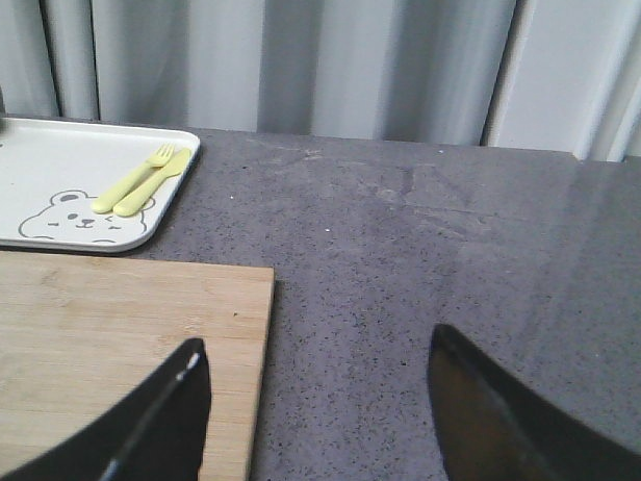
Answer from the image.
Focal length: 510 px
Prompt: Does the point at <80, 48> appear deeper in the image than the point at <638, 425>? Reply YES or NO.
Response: YES

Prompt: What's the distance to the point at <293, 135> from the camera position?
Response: In this image, the depth of the point at <293, 135> is roughly 0.716 m.

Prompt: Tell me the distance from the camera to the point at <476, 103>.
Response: The point at <476, 103> sits 0.720 m from the camera.

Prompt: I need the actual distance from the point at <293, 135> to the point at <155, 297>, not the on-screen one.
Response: The distance separating the point at <293, 135> and the point at <155, 297> is roughly 0.388 m.

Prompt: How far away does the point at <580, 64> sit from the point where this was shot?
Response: The point at <580, 64> is at a depth of 0.667 m.

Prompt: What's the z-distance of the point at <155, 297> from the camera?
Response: The estimated depth of the point at <155, 297> from the camera is 0.390 m.

